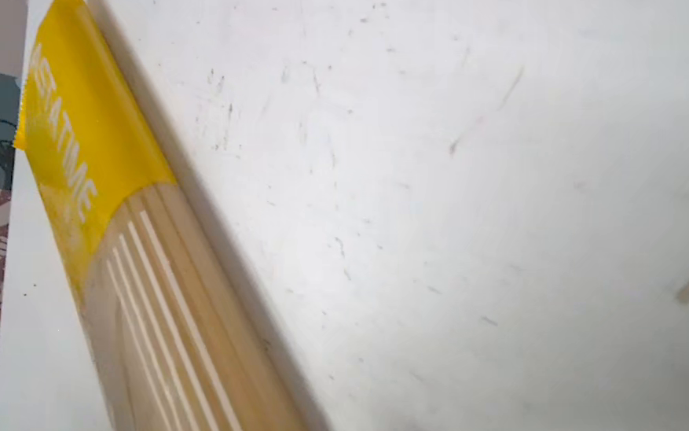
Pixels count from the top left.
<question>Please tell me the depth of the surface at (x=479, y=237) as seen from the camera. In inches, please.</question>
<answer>Close to 4.2 in.</answer>
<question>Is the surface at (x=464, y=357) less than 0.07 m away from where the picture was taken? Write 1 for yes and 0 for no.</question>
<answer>0</answer>
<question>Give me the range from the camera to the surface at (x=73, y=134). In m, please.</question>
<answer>Estimated at 0.216 m.</answer>
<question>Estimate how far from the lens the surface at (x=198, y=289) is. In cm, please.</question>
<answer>15.4 cm or so.</answer>
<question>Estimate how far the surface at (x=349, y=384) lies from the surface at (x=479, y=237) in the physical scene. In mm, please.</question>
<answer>Estimated: 49 mm.</answer>
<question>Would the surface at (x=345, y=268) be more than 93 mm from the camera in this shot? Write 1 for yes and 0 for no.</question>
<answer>1</answer>
